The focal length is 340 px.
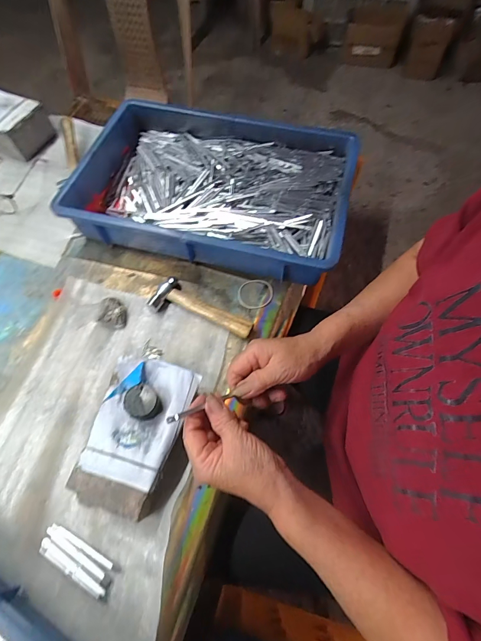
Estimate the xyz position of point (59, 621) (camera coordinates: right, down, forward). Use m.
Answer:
(-0.180, 0.299, 0.335)

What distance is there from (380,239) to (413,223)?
0.444ft

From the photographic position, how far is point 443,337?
0.263m

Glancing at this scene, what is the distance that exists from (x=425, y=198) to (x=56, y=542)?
136.6 cm

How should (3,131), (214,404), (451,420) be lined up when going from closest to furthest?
(451,420), (214,404), (3,131)

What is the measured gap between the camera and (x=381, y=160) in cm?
125.6

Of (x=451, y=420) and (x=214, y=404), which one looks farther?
(x=214, y=404)

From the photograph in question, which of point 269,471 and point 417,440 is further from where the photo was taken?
point 269,471

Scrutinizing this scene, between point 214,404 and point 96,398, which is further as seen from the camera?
point 96,398

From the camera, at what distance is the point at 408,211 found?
45.97 inches

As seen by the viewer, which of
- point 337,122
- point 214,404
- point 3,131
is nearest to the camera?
point 214,404

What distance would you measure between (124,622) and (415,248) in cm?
50.1

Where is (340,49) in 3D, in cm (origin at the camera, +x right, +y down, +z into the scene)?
(41.7, -113.6, 141.7)

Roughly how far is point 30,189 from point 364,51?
1.433 meters

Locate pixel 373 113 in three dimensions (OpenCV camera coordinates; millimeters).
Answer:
(518, -809, 1319)

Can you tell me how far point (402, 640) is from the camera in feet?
0.819

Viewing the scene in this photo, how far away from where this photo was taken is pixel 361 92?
1.354 meters

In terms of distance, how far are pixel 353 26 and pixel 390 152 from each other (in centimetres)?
52.7

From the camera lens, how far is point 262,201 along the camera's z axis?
1.741 feet

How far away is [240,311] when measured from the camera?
1.636 ft

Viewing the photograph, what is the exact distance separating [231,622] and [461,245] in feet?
2.036

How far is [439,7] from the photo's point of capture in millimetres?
1268

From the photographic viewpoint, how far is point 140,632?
32.7 centimetres
